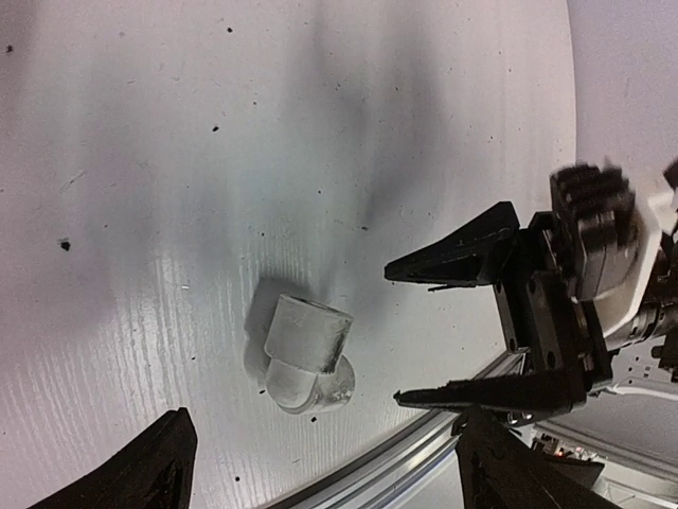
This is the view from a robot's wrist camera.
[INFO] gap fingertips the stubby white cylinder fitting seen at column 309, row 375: 6.5 cm.
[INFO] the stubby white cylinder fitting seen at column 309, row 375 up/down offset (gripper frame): Down: 3.3 cm.
